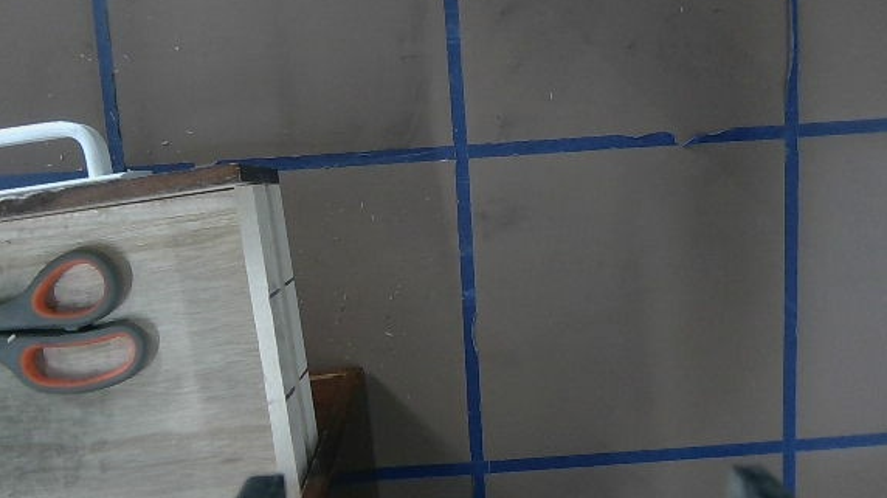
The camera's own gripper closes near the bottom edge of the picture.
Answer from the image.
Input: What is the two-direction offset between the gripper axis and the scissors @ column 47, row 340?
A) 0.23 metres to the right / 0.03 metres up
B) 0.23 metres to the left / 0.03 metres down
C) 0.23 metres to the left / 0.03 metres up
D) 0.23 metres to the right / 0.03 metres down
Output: B) 0.23 metres to the left / 0.03 metres down
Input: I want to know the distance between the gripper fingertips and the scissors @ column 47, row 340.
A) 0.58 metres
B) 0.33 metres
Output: B) 0.33 metres
